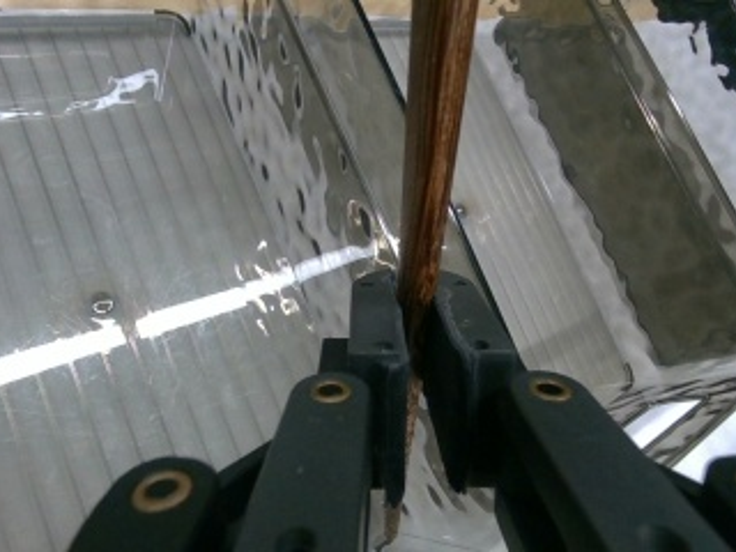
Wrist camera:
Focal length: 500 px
What distance separates the spot at pixel 675,399 from the camera? Approximately 9.7 inches.
Work out how far the spot at pixel 150,47 is from the camera's viewpoint. Approximately 8.8 inches.
What's the depth of the spot at pixel 612,240 in this frame? Approximately 11.4 inches.
